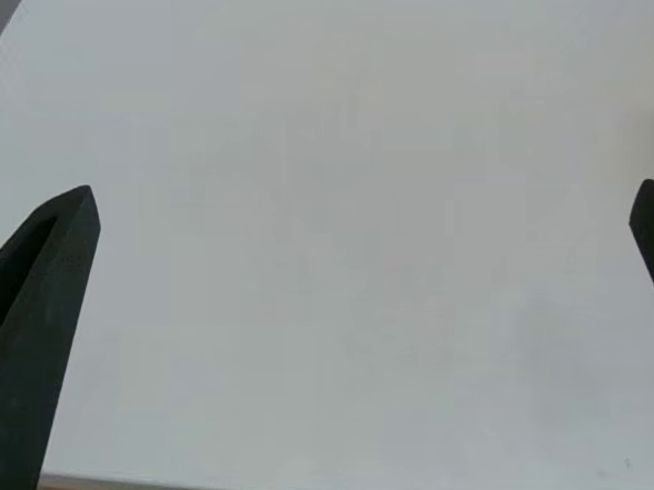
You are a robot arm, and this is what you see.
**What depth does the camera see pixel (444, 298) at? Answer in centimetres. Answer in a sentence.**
Pixel (444, 298) sits 35.6 centimetres from the camera.

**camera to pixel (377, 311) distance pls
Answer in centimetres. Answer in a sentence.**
From where the picture was taken, pixel (377, 311) is about 34.9 centimetres away.

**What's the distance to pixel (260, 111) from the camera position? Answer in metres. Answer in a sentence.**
From the viewpoint of this photo, pixel (260, 111) is 0.431 metres away.

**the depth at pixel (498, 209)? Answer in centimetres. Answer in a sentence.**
Pixel (498, 209) appears at a camera distance of 39.3 centimetres.

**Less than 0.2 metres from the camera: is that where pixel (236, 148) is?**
No

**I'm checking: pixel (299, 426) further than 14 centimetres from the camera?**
Yes

